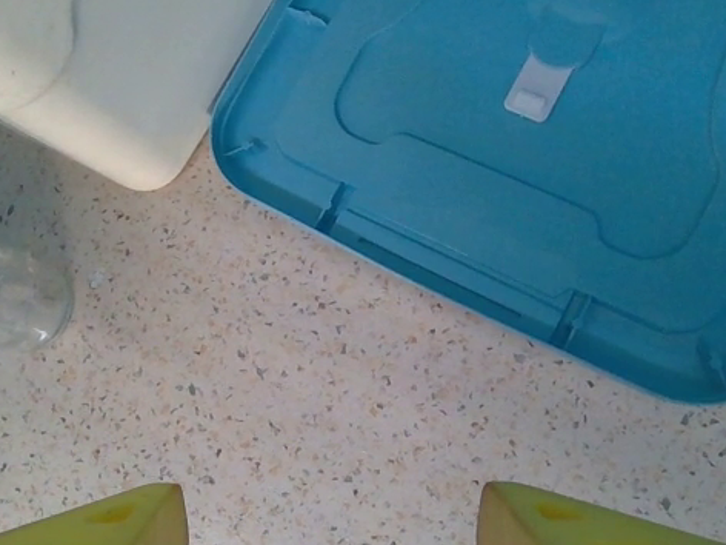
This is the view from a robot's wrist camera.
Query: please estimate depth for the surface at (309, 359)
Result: It's 252mm away.
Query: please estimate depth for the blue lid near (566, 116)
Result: It's 256mm away.
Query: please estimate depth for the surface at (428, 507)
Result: It's 232mm away.
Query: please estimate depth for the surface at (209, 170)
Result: It's 279mm away.
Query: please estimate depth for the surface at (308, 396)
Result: It's 248mm away.
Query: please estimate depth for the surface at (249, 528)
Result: It's 239mm away.
